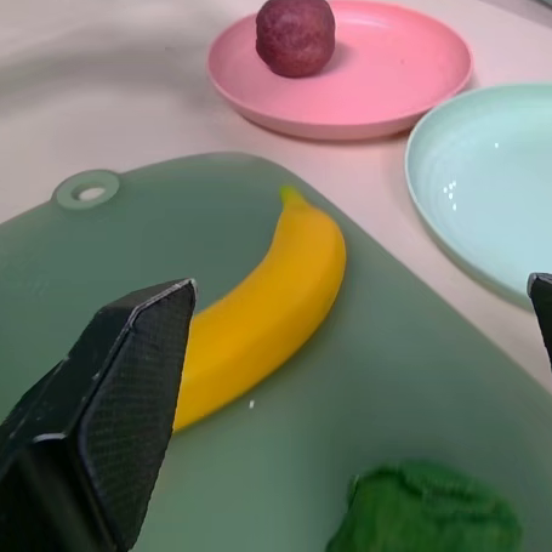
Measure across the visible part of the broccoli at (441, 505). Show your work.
Physical size ~ 4.3 cm
Endpoints: (347, 505), (511, 505)
Size in pixels = 511 - 347 = 164 px
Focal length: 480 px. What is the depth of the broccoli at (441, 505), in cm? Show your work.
Depth = focal length * physical size / size in pixels = 480 * 4.3 / 164 = 12.6 cm
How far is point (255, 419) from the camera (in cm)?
18.2
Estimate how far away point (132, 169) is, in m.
0.297
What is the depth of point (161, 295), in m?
0.083
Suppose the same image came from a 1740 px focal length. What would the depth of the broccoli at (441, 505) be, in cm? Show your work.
Depth = focal length * physical size / size in pixels = 1740 * 4.3 / 164 = 45.6 cm
